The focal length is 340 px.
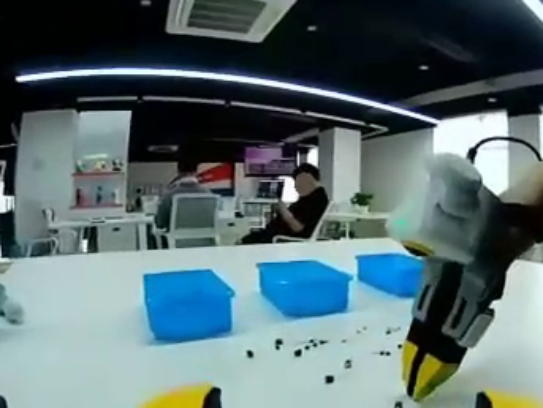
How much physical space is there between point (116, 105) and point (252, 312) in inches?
205.13

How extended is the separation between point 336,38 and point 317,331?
3244 millimetres

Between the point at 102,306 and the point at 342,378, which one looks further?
the point at 102,306

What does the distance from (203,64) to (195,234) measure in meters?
2.08

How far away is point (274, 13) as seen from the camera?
241.3cm

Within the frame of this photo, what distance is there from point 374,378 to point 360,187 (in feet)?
17.37

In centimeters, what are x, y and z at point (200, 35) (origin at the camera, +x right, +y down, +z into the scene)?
(-71.4, -154.1, 275.2)

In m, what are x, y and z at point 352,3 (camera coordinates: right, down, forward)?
(0.580, -1.707, 2.392)

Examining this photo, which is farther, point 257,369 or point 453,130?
point 453,130

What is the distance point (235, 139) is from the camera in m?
5.38

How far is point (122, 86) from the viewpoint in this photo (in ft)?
13.83

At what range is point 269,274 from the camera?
56.6 cm

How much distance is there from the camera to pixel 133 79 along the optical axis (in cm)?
405.2

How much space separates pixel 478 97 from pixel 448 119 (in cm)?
85.2

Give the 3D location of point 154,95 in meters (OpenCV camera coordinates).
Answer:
(-1.827, -1.650, 4.687)

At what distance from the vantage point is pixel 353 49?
10.574 feet

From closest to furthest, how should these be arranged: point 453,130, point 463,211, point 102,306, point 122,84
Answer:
point 463,211 < point 102,306 < point 122,84 < point 453,130

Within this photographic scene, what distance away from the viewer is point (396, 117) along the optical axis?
16.498 feet

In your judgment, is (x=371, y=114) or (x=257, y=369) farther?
(x=371, y=114)

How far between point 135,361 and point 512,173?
5.09 meters

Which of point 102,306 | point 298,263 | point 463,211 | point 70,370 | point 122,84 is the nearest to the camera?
point 463,211

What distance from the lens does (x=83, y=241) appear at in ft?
11.24

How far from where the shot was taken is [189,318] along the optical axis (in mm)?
397
